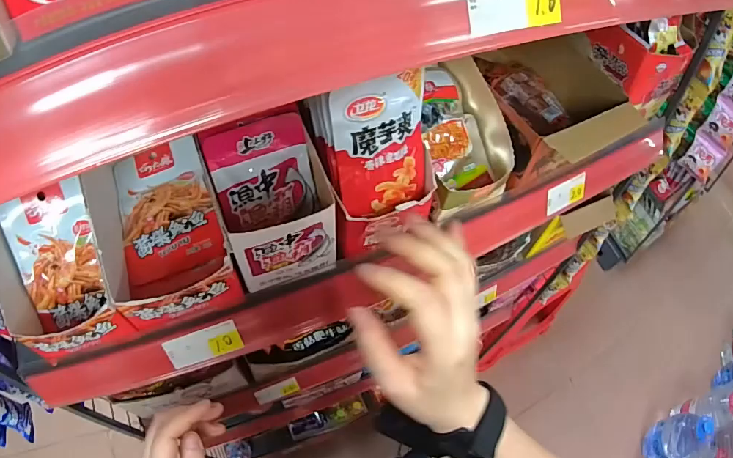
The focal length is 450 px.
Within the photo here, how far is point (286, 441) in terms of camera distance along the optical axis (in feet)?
3.765

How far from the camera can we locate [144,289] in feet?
1.029

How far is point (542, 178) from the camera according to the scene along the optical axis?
1.306 ft

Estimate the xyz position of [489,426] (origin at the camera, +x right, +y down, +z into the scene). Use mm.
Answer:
(87, 136, 282)

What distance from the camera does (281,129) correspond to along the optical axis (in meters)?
0.296

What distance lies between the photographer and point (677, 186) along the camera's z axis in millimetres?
1250

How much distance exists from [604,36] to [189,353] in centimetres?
48.0

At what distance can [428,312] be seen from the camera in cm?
24.4

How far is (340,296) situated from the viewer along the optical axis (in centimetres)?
35.6

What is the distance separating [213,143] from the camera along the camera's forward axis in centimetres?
28.1

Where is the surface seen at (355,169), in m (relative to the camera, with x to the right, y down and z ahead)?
(-0.007, -0.039, 0.296)

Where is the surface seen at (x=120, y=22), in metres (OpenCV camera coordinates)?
(-0.079, -0.067, 0.120)

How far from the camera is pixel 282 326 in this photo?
1.147 ft
